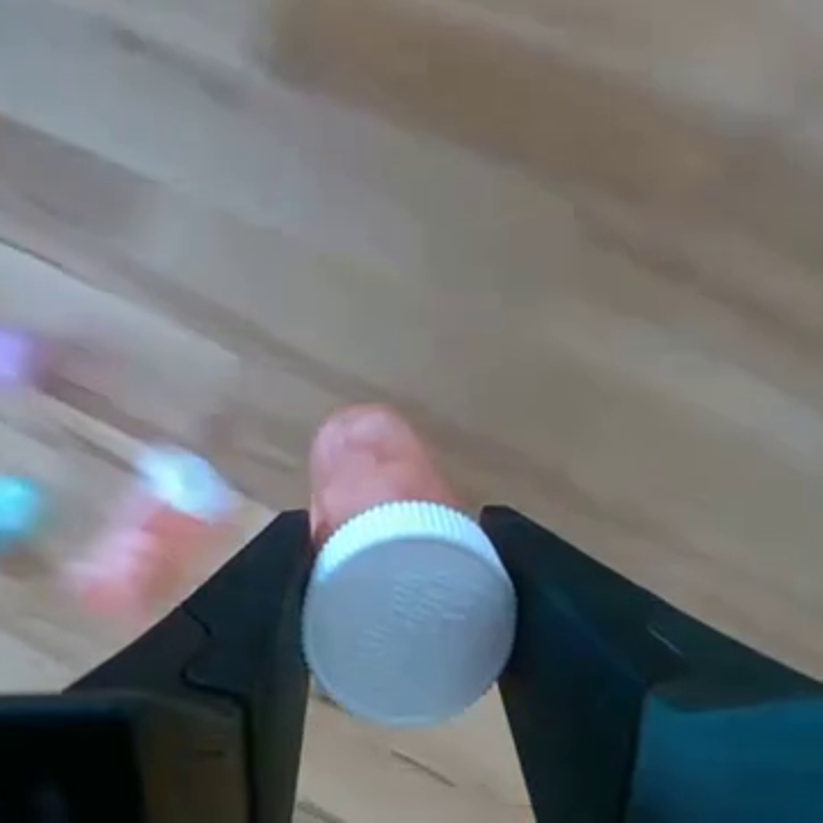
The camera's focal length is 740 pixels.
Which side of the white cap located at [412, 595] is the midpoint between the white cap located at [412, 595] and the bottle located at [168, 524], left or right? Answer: left
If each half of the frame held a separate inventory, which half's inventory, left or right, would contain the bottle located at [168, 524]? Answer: left
